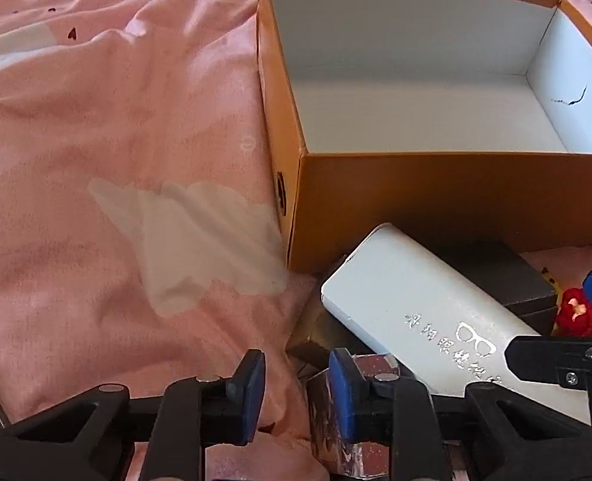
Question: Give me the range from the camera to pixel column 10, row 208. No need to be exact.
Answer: 193 mm.

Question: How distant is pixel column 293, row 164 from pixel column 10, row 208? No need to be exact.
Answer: ~149 mm

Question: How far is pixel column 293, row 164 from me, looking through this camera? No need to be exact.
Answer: Somewhere near 220 mm.

